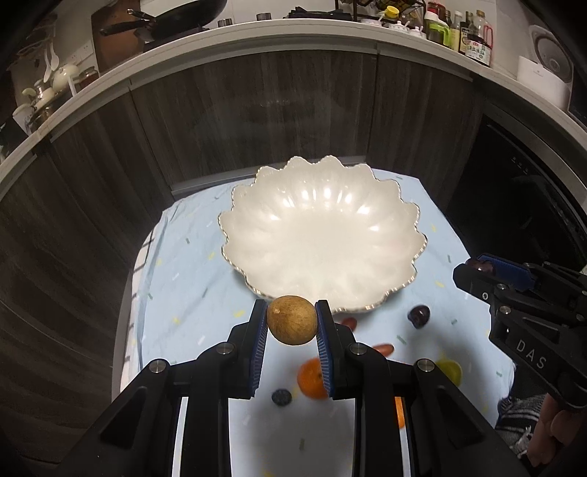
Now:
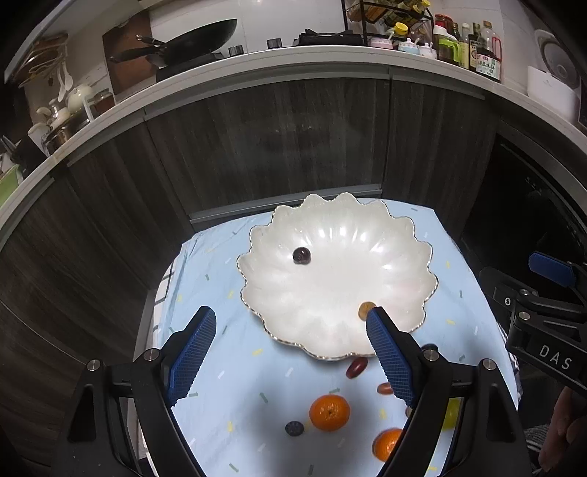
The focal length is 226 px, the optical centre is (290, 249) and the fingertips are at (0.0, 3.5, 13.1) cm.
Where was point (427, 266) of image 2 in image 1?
[414, 225]
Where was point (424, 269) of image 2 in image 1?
[412, 228]
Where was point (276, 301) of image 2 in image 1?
[260, 260]
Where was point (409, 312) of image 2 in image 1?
[397, 270]
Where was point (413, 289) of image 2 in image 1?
[401, 247]
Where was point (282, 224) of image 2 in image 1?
[265, 184]
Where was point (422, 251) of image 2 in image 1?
[409, 211]
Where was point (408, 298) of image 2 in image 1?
[396, 257]
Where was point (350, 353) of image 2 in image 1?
[339, 308]
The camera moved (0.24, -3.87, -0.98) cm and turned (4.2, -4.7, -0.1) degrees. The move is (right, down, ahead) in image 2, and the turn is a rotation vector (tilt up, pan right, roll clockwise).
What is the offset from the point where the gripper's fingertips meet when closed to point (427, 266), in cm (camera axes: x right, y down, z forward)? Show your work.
Match in image 1: (414, 225)
Lens distortion: too large to triangulate
Depth ≈ 28.6 cm
Right of the camera ≈ 19.9 cm
Down from the camera ≈ 2.4 cm
Offset = (right, down, depth) − fingertips = (19.9, 2.4, 28.6) − (0.0, 3.5, 13.1) = (19.9, -1.1, 15.5) cm
If I closed now, would that point be between the fingertips? no
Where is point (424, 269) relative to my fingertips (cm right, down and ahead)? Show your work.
Match in image 1: (412, 228)
Lens distortion: too large to triangulate
Depth ≈ 28.8 cm
Right of the camera ≈ 19.6 cm
Down from the camera ≈ 2.8 cm
Offset = (right, down, depth) − fingertips = (19.6, 2.8, 28.8) − (0.0, 3.5, 13.1) = (19.6, -0.7, 15.7) cm
If I closed now, would that point be between the fingertips? no
